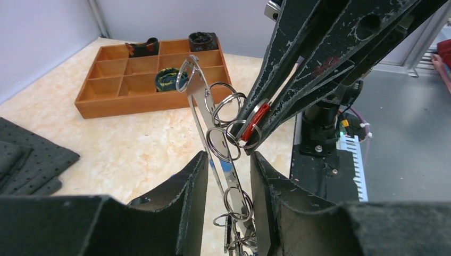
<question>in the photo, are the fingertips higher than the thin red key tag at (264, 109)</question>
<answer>No</answer>
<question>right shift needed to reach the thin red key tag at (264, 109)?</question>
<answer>Yes</answer>
